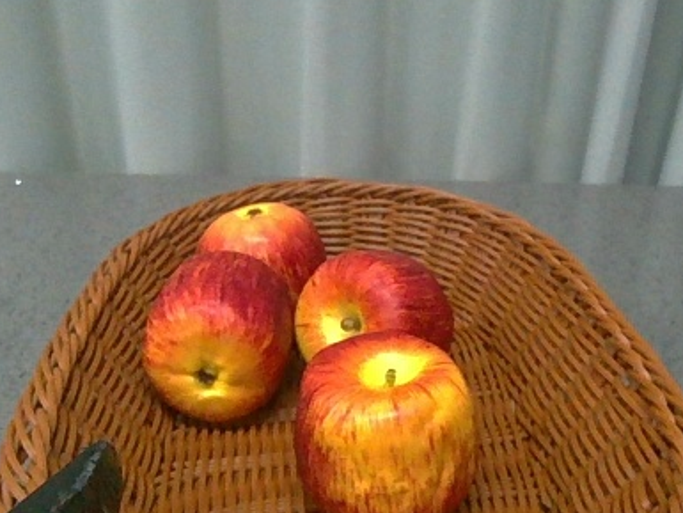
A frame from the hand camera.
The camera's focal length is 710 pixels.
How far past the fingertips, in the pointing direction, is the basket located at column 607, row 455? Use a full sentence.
Along where the gripper points, the separation between its tips and the basket located at column 607, row 455 is 0.124 metres.
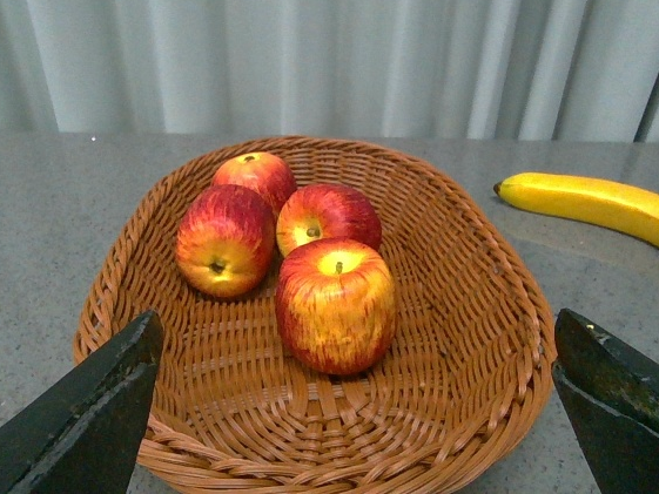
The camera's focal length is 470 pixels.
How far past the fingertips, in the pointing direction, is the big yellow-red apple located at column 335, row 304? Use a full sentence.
Along where the gripper points, the separation between its tips and the big yellow-red apple located at column 335, row 304 is 0.106 metres.
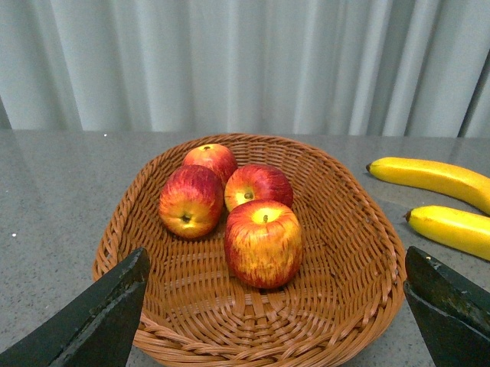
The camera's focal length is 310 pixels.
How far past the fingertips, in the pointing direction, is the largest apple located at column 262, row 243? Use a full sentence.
Along where the gripper points, the separation between its tips and the largest apple located at column 262, row 243 is 0.107 metres.
